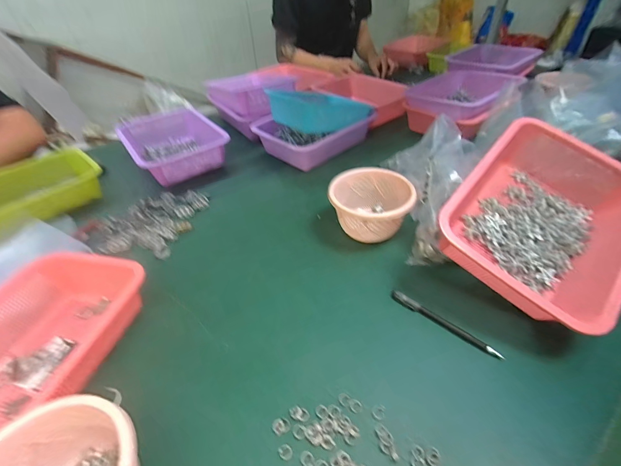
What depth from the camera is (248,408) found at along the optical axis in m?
0.352

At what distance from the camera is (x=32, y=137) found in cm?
80.3

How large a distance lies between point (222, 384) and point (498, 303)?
39.4 cm

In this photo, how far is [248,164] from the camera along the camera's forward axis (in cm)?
77.6

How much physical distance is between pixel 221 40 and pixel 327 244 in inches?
68.60

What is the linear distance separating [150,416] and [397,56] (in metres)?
1.531

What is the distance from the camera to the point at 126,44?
1.509 meters

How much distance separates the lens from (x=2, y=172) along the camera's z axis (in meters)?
0.645

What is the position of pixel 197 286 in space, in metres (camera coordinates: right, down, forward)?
(-0.184, 0.087, 0.485)

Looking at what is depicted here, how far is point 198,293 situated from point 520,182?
0.566 m

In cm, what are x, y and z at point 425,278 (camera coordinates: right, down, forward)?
(18.5, 7.3, 48.0)

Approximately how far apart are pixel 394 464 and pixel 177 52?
200.3cm

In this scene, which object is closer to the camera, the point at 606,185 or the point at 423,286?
the point at 423,286

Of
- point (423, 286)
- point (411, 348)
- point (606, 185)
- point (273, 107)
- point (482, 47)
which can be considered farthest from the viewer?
point (482, 47)

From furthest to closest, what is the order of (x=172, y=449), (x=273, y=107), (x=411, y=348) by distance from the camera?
(x=273, y=107)
(x=411, y=348)
(x=172, y=449)

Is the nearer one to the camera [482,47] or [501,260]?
[501,260]

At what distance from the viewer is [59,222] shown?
0.612 m

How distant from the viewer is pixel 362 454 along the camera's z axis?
30.8 centimetres

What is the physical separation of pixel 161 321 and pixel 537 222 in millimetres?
598

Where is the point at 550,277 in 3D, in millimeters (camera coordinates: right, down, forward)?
(347, 64, 430)

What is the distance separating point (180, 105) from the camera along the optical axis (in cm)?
146.1

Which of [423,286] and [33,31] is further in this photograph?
[33,31]

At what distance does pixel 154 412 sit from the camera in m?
0.350
